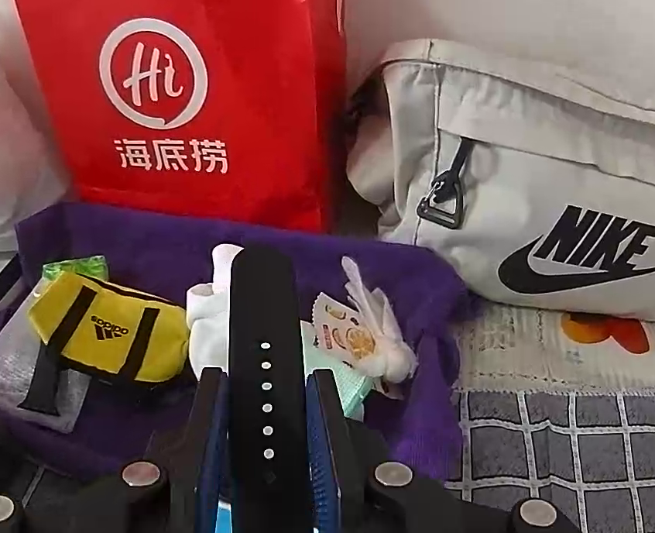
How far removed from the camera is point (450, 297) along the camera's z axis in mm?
300

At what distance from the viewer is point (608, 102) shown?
266 mm

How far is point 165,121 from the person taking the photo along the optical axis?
31.7 cm

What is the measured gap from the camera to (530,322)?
1.121 ft

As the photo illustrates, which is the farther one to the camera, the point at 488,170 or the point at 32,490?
the point at 488,170

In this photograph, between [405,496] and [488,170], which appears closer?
[405,496]

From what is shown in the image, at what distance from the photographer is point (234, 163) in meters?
0.333

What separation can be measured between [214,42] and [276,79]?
47 mm

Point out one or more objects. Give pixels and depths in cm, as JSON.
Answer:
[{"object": "purple towel", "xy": [421, 291], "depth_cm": 31.3}, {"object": "black watch strap", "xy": [268, 433], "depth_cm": 11.1}]

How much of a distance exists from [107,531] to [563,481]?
0.884 ft

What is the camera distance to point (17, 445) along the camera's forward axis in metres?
0.226

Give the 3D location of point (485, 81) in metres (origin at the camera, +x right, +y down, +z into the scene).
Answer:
(0.103, -0.116, 0.276)

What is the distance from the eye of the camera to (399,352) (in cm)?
27.5

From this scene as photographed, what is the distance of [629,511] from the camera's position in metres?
0.223

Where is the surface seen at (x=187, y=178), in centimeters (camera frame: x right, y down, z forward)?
(-10.6, -6.7, 34.9)

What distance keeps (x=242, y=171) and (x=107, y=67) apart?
127 millimetres

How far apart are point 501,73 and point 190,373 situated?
0.270m

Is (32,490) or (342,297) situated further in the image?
(342,297)
